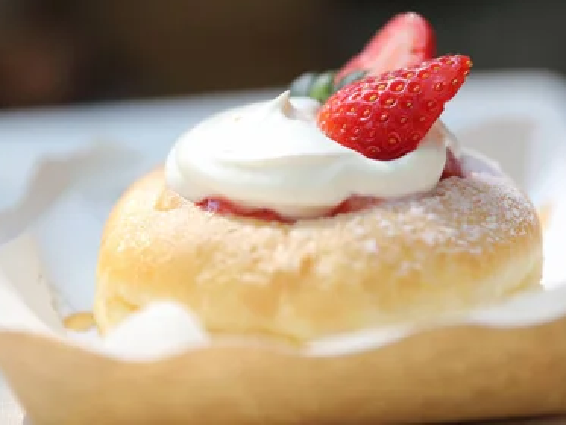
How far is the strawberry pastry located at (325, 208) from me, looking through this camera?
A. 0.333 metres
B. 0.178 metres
A
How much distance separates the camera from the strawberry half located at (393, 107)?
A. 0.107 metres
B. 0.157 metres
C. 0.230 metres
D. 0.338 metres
D
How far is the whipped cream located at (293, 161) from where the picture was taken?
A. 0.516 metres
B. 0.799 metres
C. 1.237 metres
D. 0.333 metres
D
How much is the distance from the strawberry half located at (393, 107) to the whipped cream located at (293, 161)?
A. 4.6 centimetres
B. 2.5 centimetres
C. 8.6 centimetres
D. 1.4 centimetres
B
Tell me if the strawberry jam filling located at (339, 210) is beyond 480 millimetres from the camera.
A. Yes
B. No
B
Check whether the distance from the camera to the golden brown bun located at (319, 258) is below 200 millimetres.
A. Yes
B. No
B
